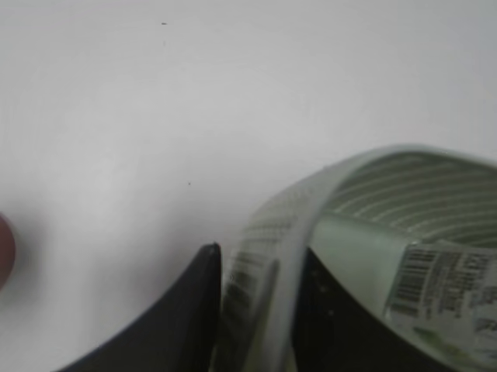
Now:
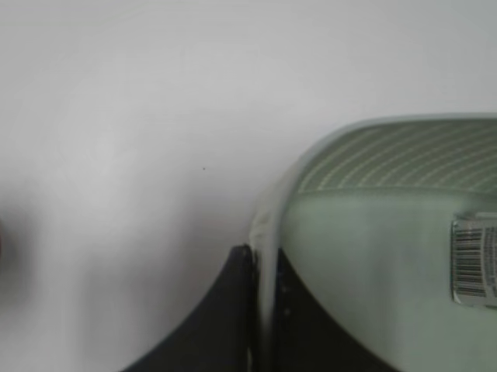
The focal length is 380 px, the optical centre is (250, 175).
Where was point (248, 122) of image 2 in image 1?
[231, 143]
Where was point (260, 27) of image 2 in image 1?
[242, 63]
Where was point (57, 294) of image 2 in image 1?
[61, 290]
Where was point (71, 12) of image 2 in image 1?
[80, 47]
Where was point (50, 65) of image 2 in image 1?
[60, 92]
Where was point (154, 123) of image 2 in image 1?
[149, 143]
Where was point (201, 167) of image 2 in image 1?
[189, 181]
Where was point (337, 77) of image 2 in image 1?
[307, 106]
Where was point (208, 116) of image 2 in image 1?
[196, 137]
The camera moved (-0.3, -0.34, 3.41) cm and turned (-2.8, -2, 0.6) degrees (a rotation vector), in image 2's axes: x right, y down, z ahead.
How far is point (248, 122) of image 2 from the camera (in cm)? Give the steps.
Match in image 1: (231, 143)
Lens distortion: small
With the camera's turn undone = (231, 143) rotated by (2.8, 2, -0.6) degrees = (244, 124)
Shift in x = 244 - 248 = -4 px, too small to triangulate
Estimated depth: about 21.5 cm
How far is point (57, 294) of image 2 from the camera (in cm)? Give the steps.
Match in image 1: (61, 290)
Lens distortion: small
With the camera's turn undone = (61, 290) rotated by (2.8, 2, -0.6) degrees = (81, 270)
Shift in x = 81 - 57 = 24 px
Pixels from centre = 81 - 250 = -169 px
Depth = (focal length * move right - pixels from centre * move ahead) / shift = (380 * (-0.3) - (-169) * 3.41) / 24 = (-114 - (-576.29)) / 24 = 462.29 / 24 = 19.3 cm
